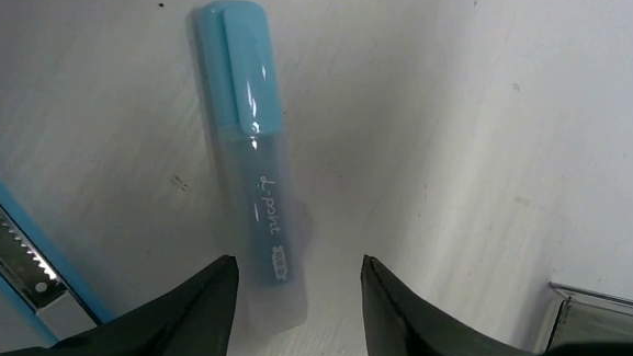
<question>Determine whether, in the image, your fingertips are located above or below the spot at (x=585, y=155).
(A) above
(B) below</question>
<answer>B</answer>
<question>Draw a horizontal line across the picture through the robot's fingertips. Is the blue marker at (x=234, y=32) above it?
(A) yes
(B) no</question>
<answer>A</answer>
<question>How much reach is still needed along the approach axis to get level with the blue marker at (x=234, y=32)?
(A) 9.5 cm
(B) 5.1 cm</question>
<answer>B</answer>
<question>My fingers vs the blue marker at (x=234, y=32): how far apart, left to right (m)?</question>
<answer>0.020 m left</answer>
